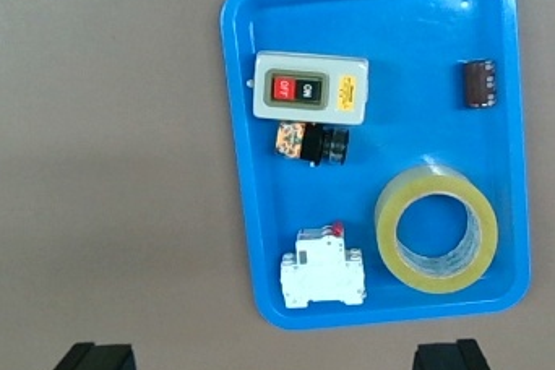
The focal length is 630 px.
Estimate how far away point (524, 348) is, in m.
0.639
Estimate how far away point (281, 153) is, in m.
0.583
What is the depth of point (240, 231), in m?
0.625
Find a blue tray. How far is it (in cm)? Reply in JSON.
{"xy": [237, 34], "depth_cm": 56.8}
